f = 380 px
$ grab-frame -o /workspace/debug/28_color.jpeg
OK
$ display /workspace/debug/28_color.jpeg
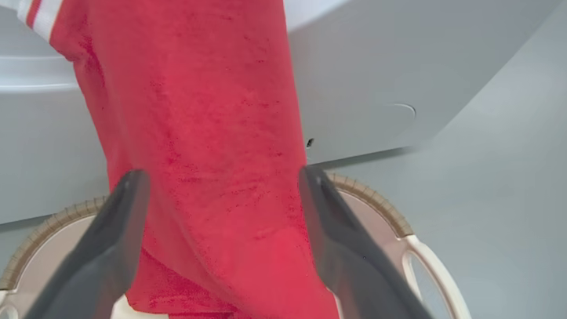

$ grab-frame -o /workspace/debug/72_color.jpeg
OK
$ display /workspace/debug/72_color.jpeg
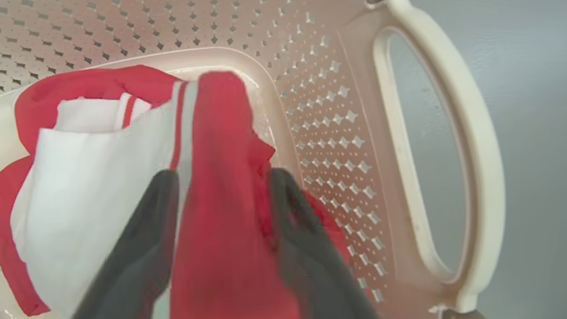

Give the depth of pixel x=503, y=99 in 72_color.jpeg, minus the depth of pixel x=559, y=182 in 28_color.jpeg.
-8.0 inches
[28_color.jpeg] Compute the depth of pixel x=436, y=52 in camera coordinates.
~10.9 inches
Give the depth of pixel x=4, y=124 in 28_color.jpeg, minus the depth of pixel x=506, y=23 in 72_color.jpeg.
-5.7 inches
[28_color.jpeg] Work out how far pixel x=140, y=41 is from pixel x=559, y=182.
~23.9 inches
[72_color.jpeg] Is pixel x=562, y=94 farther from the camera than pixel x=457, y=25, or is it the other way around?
pixel x=562, y=94
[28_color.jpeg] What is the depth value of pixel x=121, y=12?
~4.8 inches
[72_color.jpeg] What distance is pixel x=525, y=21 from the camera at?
~14.2 inches
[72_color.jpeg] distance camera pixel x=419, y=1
~12.3 inches
